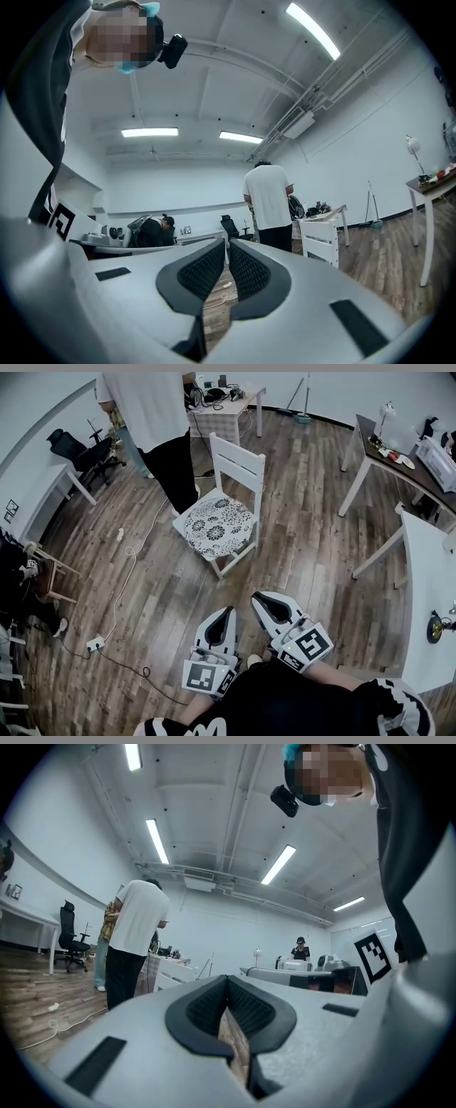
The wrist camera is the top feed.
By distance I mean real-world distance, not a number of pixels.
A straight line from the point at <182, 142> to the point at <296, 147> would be 3.57 m long.
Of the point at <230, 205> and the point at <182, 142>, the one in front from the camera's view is the point at <182, 142>.
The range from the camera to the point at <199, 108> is 2.08 m.
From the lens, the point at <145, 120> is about 1.94 m away.
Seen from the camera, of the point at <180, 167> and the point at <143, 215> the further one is the point at <180, 167>.
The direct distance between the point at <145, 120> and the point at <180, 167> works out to 1.65 m.
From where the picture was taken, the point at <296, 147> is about 3.03 m away.
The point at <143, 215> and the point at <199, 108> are 3.00 m apart.
